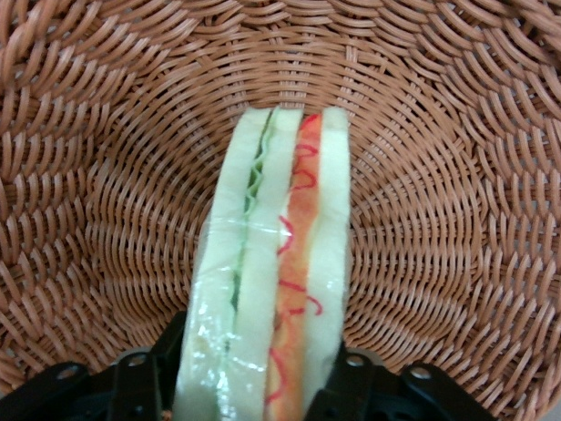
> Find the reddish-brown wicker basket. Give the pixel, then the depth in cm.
(89, 192), 19 cm
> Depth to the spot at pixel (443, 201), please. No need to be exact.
19 cm
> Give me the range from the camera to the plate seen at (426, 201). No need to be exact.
no plate in view
